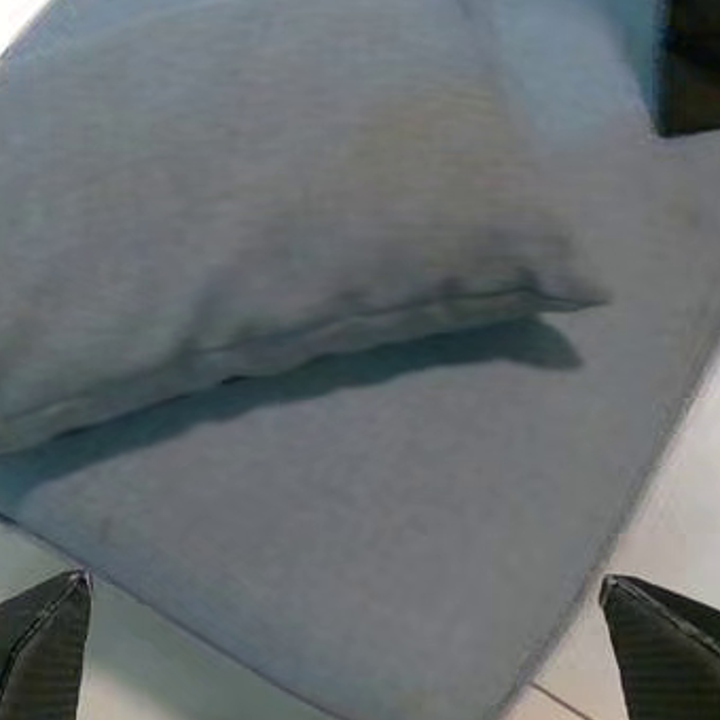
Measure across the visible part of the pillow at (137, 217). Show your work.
Physical size ≈ 18.3 cm
Edge pixels: (90, 39), (184, 393)
Size in the image = √((184 - 90)² + (393 - 39)²) = 366 px
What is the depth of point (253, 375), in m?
0.462
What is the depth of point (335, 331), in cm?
42.6
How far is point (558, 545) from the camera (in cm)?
41.5
